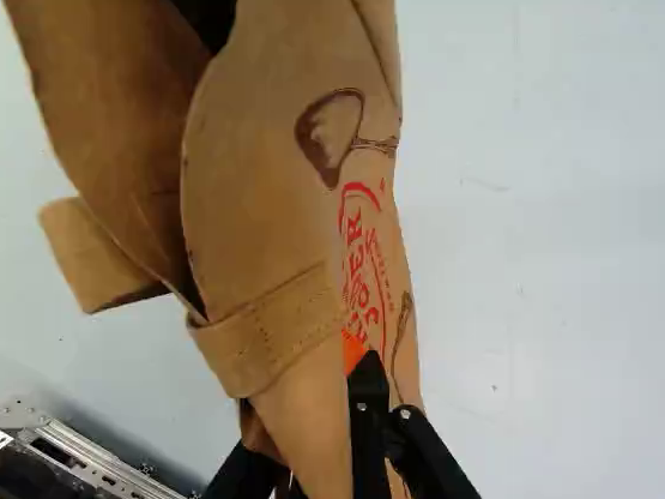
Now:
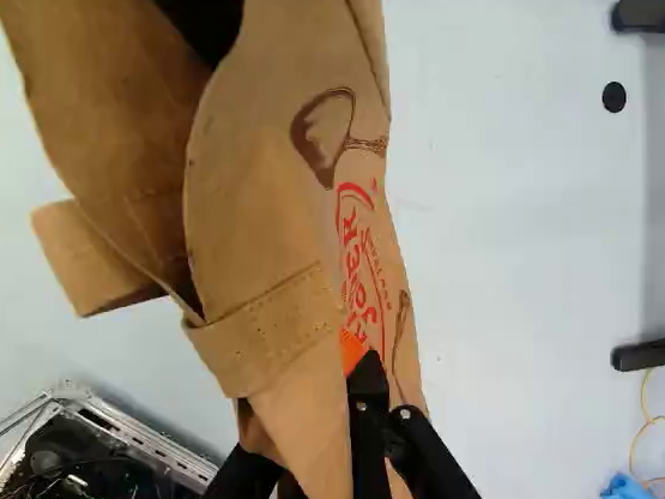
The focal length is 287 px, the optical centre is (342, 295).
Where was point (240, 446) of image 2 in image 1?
on the gripper
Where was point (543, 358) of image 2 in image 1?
[624, 390]
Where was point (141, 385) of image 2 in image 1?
[118, 405]
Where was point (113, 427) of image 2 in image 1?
[77, 464]
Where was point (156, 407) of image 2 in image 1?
[137, 432]
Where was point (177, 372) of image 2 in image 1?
[163, 391]
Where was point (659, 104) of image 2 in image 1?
out of view
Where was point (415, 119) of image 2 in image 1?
[498, 60]
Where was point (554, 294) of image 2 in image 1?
[650, 311]
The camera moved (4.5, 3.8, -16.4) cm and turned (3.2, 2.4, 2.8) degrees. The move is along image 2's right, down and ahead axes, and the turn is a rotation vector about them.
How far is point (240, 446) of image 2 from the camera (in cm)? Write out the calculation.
Same point in image 1: it moves with the camera, so can't triangulate
Estimated depth ~ 11.1 cm
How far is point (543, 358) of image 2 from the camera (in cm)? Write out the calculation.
Same point in image 1: (624, 390)
Lens distortion: too large to triangulate
Estimated depth ~ 79.1 cm
